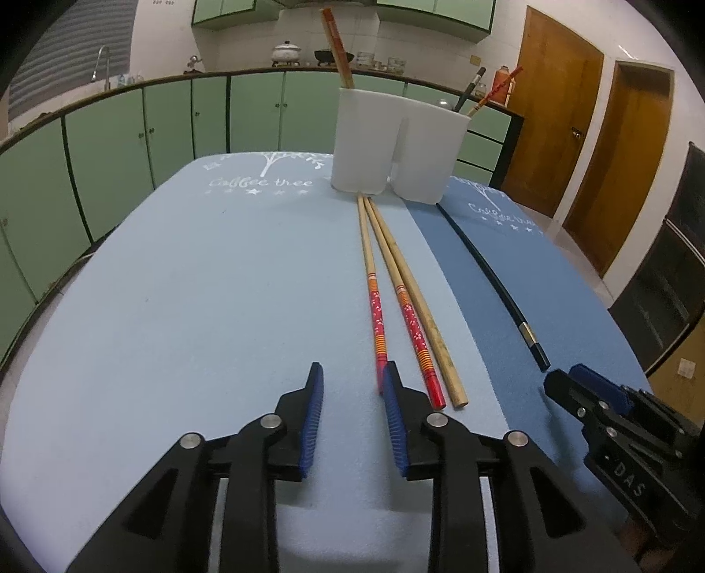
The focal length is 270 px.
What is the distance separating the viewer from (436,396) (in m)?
0.126

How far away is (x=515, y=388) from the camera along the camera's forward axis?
0.139m

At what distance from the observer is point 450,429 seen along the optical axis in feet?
0.236

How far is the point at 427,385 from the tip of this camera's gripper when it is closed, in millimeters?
41

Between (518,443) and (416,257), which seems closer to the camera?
(518,443)

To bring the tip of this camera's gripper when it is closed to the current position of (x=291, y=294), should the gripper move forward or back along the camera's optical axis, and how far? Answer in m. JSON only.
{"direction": "forward", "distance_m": 0.039}

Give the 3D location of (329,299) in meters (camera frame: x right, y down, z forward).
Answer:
(-0.015, 0.000, 0.171)

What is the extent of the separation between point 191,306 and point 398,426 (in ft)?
0.457

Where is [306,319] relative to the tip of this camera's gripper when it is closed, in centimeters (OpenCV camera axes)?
(-2.7, -2.3, 2.6)

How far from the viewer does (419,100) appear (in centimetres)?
135.7

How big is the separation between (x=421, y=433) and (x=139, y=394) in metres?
0.136

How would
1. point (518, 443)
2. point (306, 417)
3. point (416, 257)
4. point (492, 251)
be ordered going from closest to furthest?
1. point (518, 443)
2. point (306, 417)
3. point (416, 257)
4. point (492, 251)

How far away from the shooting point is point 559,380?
123mm

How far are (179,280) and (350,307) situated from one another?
4.84 inches

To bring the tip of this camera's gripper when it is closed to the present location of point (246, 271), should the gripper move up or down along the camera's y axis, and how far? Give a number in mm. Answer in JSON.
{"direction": "up", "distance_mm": 55}

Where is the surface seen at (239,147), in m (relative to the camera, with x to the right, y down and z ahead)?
(-0.908, -1.217, 1.773)

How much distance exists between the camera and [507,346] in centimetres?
16.3

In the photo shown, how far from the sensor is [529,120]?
1584 millimetres

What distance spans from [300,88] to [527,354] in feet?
6.567

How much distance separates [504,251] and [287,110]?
1926 millimetres

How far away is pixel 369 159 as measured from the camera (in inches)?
10.61

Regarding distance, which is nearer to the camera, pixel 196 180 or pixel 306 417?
pixel 306 417

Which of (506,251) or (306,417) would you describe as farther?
(506,251)

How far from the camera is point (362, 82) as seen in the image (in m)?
1.337

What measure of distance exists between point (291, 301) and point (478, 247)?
19.8 cm

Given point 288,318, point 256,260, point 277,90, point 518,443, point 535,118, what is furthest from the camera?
point 535,118

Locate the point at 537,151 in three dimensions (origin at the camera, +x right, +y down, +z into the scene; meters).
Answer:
(1.682, -1.348, 1.758)
